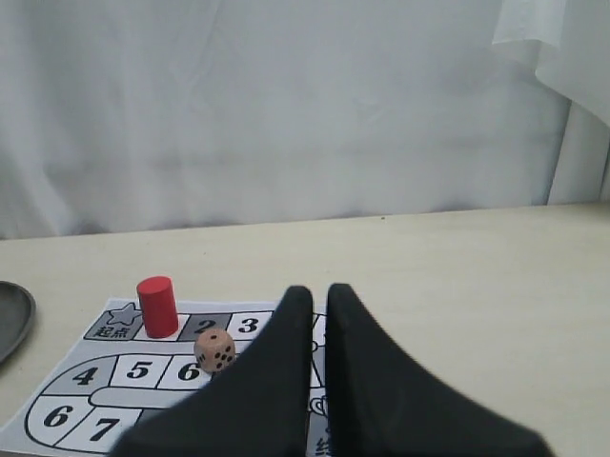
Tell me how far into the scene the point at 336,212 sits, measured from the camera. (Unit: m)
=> 0.744 metres
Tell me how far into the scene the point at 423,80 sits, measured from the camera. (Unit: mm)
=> 672 millimetres
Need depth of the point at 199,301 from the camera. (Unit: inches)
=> 21.1 inches
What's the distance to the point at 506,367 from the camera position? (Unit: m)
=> 0.417 metres
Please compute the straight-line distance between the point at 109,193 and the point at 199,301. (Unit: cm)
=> 28.0 centimetres
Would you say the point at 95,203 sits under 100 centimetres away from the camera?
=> Yes
